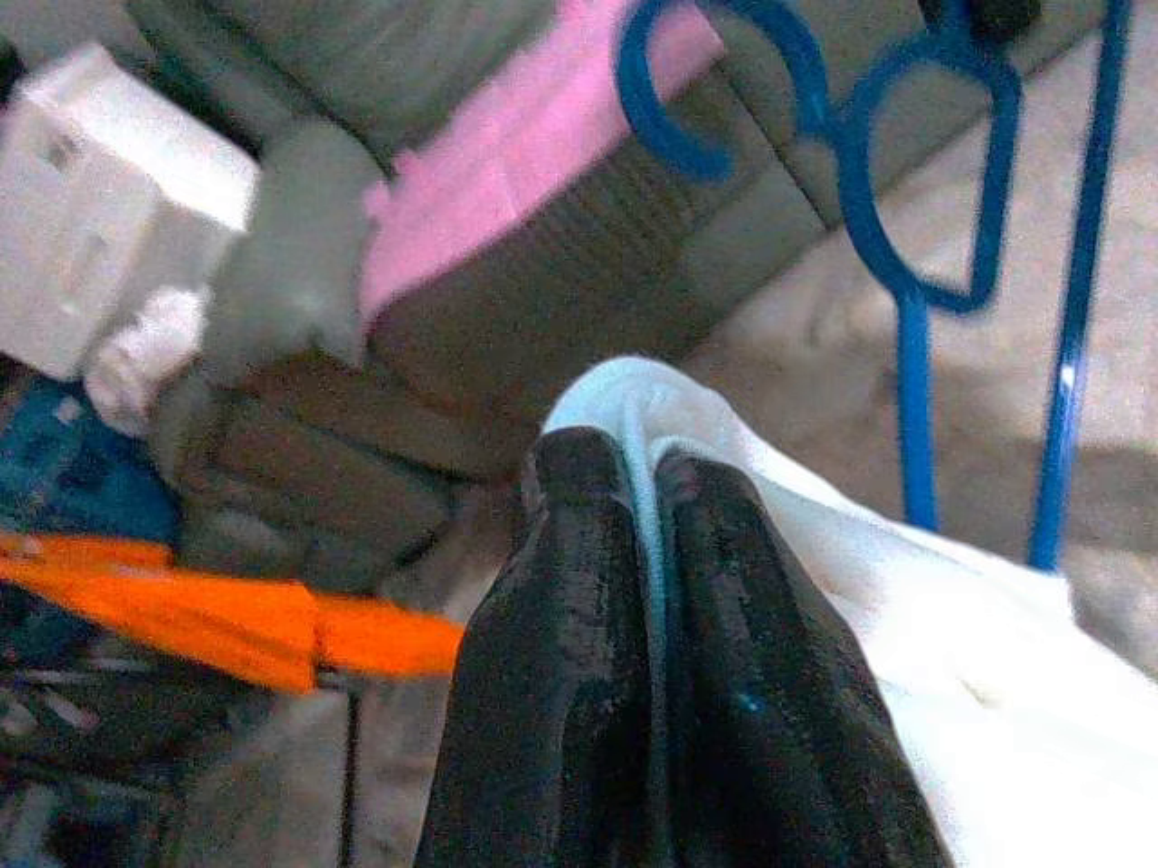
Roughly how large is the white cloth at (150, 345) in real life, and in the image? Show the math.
Real size ≈ 22.7 cm
Edges: (102, 419), (188, 289)
Apparent size = √((188 - 102)² + (419 - 289)²) = 156 px
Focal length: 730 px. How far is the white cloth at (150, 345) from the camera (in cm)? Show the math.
Distance = focal length · real size / apparent size = 730 · 22.7 / 156 = 106.2 cm
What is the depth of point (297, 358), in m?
0.941
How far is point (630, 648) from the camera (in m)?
0.061
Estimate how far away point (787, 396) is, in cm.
95.8
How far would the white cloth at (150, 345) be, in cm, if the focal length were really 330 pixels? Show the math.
Distance = focal length · real size / apparent size = 330 · 22.7 / 156 = 48.0 cm
